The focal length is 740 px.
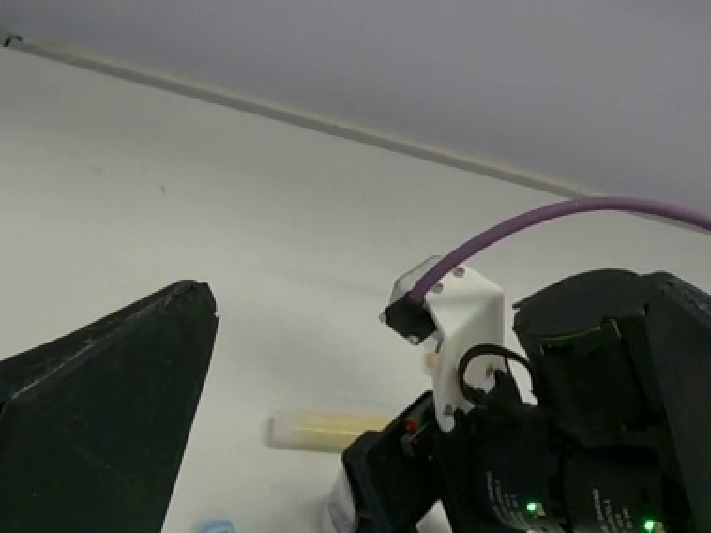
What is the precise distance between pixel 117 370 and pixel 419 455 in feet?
0.840

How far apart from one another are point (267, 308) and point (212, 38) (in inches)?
12.26

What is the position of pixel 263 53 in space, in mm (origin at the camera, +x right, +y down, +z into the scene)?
(-91, -213, 738)

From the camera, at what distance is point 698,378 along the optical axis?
0.383 ft

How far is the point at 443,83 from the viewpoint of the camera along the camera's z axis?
746 millimetres

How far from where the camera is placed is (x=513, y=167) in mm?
806

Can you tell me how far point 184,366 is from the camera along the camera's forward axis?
143mm

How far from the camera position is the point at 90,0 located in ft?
2.342

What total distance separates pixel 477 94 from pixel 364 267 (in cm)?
25.0

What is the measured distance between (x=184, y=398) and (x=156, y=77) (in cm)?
66.9

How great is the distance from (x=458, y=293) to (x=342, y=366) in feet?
0.706

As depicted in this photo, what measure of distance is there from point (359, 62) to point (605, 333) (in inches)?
20.92

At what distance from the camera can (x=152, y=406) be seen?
12.9 centimetres

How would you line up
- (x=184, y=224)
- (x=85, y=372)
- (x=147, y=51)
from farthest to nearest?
(x=147, y=51), (x=184, y=224), (x=85, y=372)

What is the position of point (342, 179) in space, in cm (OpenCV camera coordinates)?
(-1.1, -8.3, 69.7)

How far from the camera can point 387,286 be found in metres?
0.618

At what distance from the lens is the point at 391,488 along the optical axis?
348mm

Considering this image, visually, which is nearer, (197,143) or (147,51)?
(197,143)

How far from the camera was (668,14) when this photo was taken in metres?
0.670

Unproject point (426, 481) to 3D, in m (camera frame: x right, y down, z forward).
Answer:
(0.035, 0.104, 0.362)

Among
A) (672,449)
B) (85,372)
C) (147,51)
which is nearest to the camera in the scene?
(85,372)

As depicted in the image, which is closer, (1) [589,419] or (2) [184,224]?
(1) [589,419]

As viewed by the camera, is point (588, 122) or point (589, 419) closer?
point (589, 419)
